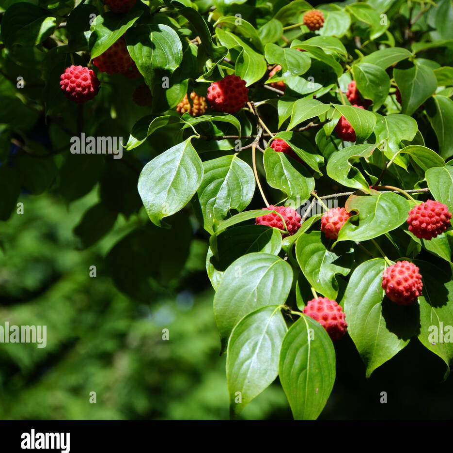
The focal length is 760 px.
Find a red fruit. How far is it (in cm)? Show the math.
Pixel: (327, 316)
Edges: (311, 300), (344, 333)
Size in pixels = √((344 - 311)² + (333 - 300)²) = 47 px
Actual size ≈ 2.2 cm
Distance = focal length · actual size / size in pixels = 760 · 2.2 / 47 = 35.6 cm
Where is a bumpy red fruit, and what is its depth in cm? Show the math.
Pixel: (277, 220)
Edges: (257, 217), (300, 221)
Size in pixels = √((300 - 257)² + (221 - 217)²) = 43 px
Actual size ≈ 2.3 cm
Distance = focal length · actual size / size in pixels = 760 · 2.3 / 43 = 40.7 cm
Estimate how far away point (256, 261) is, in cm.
36.7
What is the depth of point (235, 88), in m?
0.416
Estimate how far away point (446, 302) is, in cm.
38.4
